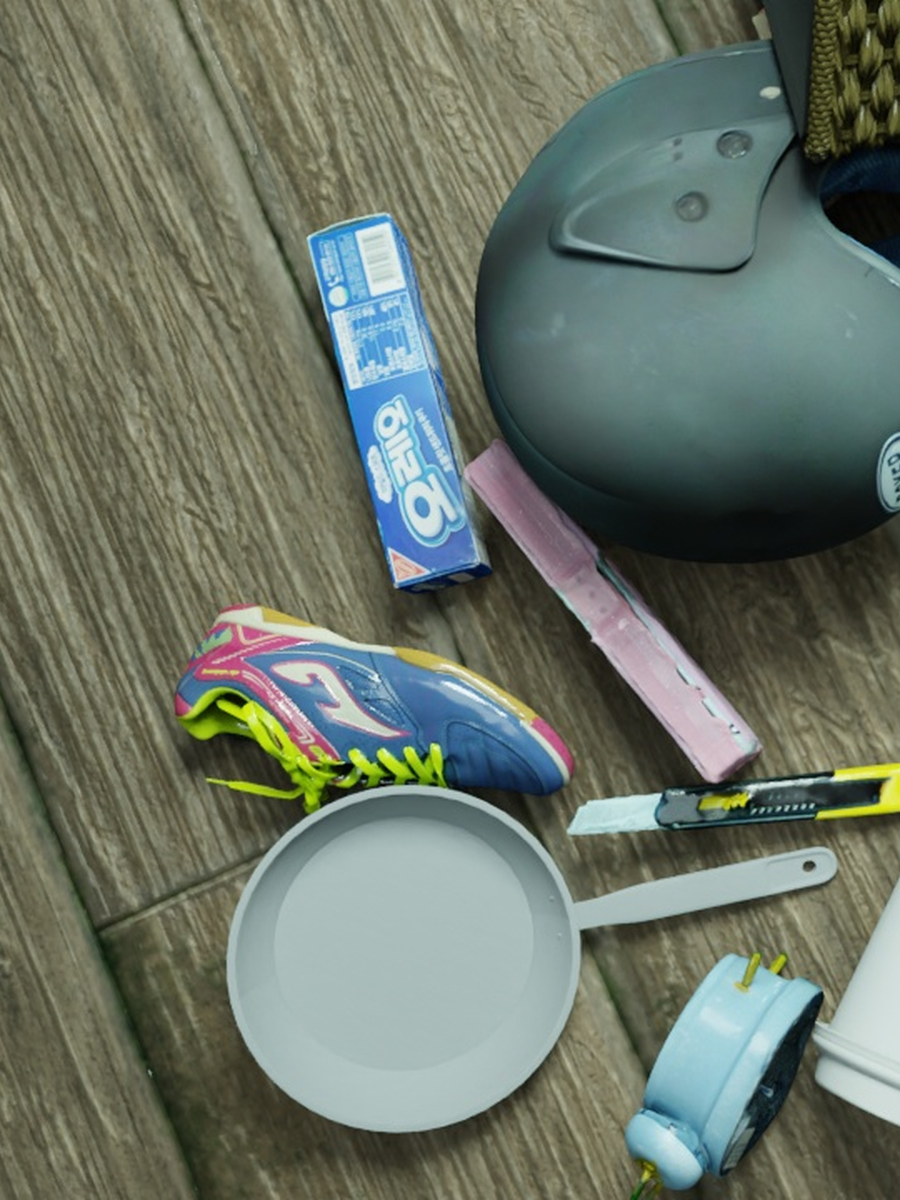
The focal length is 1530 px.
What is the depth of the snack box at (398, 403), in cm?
93.6
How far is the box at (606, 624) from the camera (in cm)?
89.1
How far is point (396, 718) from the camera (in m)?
0.861
